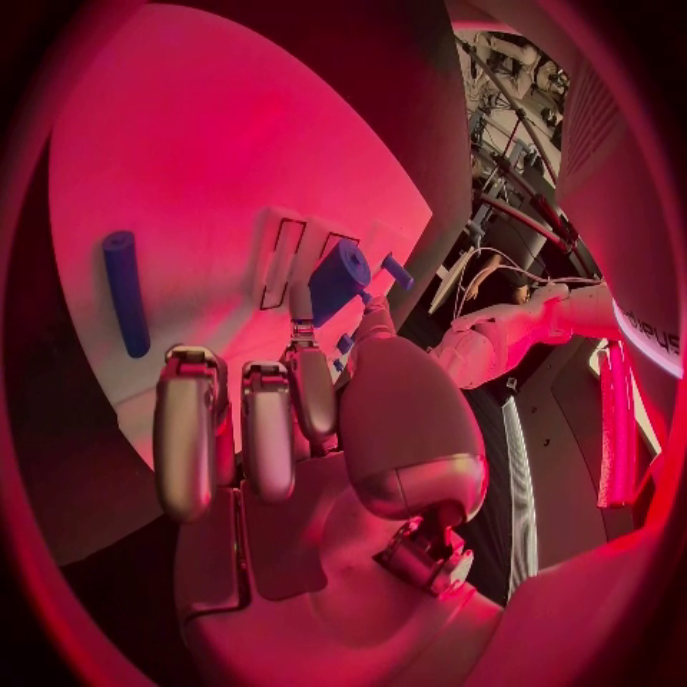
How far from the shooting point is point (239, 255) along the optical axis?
10.1cm

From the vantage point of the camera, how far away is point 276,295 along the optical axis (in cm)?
13.2

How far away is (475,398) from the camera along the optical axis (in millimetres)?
2039

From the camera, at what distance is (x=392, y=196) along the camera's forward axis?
0.17m

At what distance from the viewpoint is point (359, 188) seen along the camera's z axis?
13.4 centimetres

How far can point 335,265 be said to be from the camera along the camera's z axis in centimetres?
12.3

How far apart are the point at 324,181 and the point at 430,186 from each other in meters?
0.19

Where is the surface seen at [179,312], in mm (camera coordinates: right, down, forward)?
(-92, -14, 89)

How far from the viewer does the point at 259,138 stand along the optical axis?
0.07 metres

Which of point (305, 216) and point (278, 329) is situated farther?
point (278, 329)

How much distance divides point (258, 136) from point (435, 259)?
559 millimetres

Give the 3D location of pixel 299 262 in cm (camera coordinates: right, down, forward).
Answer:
(-2.6, -4.4, 12.5)

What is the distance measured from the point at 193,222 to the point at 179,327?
2.09 inches

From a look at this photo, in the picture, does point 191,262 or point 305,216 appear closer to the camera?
point 191,262

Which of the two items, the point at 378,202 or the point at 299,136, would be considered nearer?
the point at 299,136

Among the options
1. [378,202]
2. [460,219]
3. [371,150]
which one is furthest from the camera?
[460,219]

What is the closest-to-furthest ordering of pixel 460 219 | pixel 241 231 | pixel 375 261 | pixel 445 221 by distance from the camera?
pixel 241 231, pixel 375 261, pixel 445 221, pixel 460 219

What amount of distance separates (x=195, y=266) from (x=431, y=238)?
0.40m

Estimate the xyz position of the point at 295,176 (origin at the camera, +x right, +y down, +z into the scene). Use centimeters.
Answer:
(-2.5, -7.7, 9.4)

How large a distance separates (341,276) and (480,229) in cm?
133.7

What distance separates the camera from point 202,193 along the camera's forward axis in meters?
0.07

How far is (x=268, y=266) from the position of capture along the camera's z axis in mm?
115

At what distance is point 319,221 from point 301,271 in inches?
1.30
